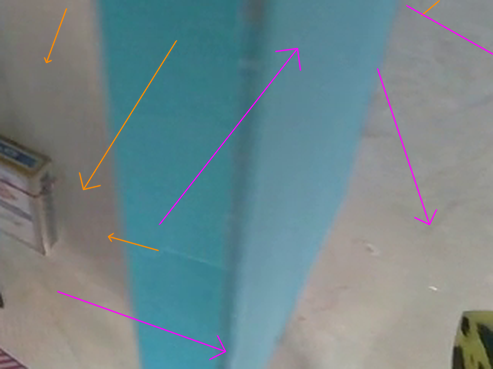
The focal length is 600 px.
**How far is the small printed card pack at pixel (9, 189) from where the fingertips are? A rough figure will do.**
About 32 cm straight-line.

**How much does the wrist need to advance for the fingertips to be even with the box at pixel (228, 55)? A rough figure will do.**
Estimated 1 cm.

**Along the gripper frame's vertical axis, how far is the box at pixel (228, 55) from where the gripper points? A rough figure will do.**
About 4 cm up.

